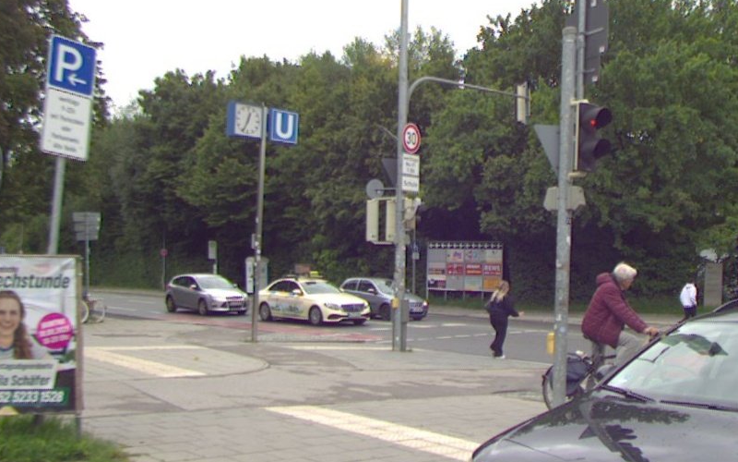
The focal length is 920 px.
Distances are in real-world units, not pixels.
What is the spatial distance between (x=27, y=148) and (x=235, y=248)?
26.3 metres

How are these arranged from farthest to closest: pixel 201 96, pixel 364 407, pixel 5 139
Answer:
pixel 201 96 > pixel 5 139 > pixel 364 407

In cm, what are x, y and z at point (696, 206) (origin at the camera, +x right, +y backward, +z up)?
(1319, -3631, 94)

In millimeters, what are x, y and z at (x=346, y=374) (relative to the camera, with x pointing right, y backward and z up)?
(-331, -13501, -2054)

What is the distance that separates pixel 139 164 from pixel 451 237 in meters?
23.9

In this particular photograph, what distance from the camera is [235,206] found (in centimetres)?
5804

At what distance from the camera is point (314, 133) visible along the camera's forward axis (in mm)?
49646

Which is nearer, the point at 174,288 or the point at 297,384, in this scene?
the point at 297,384

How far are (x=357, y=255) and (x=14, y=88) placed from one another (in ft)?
77.6

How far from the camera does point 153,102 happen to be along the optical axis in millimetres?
63309

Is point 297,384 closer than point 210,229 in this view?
Yes

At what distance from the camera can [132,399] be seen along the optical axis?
10.3 metres

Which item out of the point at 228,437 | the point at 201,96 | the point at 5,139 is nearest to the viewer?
the point at 228,437

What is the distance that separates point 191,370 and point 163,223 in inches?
2011

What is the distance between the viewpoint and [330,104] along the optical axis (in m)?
51.2

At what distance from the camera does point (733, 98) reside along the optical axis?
127 feet

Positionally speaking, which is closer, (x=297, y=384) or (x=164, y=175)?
(x=297, y=384)

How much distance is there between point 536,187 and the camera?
1407 inches

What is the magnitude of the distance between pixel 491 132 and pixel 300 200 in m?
18.4

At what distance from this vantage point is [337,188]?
4626 cm

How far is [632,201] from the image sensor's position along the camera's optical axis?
117ft

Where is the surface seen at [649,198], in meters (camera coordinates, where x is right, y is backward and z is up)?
(11.39, -36.74, 1.26)

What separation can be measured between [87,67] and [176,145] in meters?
54.6
